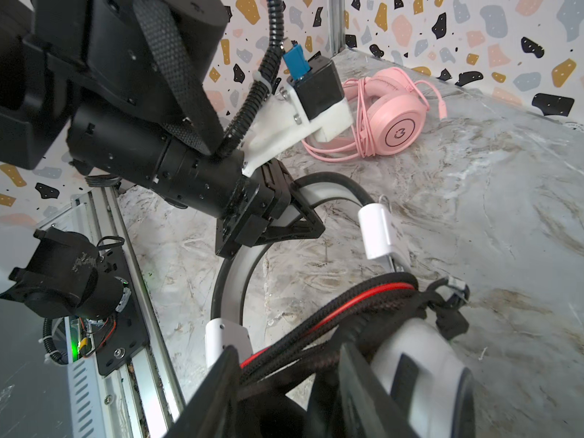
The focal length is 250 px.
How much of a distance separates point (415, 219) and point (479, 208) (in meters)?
0.09

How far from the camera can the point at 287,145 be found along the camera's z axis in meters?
0.18

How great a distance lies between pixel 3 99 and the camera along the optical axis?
0.12 meters

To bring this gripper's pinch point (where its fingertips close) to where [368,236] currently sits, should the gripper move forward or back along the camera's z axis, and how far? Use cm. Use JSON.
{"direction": "forward", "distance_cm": 4.9}

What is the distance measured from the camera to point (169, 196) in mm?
178

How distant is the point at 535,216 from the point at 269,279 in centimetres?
38.4

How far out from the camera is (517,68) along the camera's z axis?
1.499ft

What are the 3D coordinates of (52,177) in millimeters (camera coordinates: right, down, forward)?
(-512, -83, 519)

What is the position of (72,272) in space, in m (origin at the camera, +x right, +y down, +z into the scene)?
(-0.253, 0.058, 0.282)

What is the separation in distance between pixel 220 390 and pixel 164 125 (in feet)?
0.47

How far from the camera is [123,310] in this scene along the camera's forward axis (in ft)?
1.24

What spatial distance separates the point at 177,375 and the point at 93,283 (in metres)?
0.17

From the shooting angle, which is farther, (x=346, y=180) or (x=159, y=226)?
(x=159, y=226)

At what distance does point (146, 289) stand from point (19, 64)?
1.152ft

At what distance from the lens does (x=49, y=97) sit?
128 millimetres

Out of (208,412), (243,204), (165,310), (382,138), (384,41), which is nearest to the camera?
(208,412)

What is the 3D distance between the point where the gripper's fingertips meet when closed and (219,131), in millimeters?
121

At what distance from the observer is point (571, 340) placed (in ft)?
0.88

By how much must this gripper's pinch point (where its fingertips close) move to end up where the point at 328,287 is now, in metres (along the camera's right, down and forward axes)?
(0.053, 0.040, 0.254)

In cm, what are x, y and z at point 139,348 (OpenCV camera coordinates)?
(-21.5, 17.2, 34.7)

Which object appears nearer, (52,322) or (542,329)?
(542,329)

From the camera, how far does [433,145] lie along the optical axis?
449 mm

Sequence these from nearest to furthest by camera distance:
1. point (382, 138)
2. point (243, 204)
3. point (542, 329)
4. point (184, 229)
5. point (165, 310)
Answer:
point (243, 204) → point (542, 329) → point (165, 310) → point (382, 138) → point (184, 229)

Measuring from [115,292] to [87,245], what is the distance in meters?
0.10

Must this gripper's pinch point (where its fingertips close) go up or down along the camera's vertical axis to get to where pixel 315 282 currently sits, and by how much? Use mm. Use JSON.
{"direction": "down", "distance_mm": 36}

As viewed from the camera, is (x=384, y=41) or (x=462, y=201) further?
(x=384, y=41)

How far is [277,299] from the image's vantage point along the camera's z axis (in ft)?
1.16
